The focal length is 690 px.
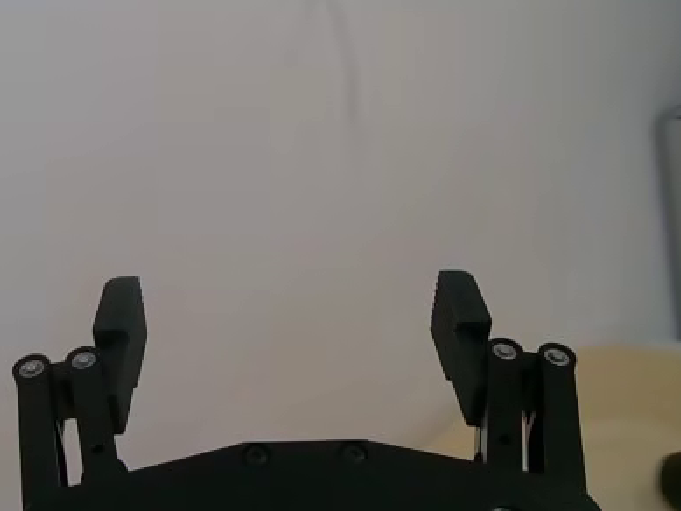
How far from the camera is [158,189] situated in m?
0.388

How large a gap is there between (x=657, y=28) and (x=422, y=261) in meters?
0.425

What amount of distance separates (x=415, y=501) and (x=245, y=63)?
1.130ft

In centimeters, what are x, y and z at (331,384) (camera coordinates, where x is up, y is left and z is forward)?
(-9.2, 0.7, 50.6)

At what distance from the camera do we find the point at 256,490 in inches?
4.59

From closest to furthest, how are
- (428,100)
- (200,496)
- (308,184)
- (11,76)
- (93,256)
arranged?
1. (200,496)
2. (11,76)
3. (93,256)
4. (308,184)
5. (428,100)

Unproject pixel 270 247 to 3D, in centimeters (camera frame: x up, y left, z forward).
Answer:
(0.5, 4.6, 45.0)

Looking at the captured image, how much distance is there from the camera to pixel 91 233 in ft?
1.196

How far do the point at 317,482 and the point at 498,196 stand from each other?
1.659 feet

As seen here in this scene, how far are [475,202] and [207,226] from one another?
254 millimetres

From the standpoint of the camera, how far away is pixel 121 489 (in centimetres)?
11.6

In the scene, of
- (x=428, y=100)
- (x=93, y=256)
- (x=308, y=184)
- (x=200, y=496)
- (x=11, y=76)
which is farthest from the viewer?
(x=428, y=100)

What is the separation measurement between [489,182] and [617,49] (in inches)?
9.39

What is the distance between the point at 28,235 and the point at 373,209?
249 millimetres

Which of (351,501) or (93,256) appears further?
(93,256)

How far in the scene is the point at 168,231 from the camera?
15.63 inches

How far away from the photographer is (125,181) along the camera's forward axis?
0.373 metres

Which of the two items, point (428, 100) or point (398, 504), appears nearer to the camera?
point (398, 504)

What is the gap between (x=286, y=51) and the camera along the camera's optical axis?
43.3cm

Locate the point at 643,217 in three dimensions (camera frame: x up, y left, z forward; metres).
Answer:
(0.043, -0.334, 0.799)

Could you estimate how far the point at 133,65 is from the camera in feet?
1.198

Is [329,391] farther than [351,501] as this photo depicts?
Yes

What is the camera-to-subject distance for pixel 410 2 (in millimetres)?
496
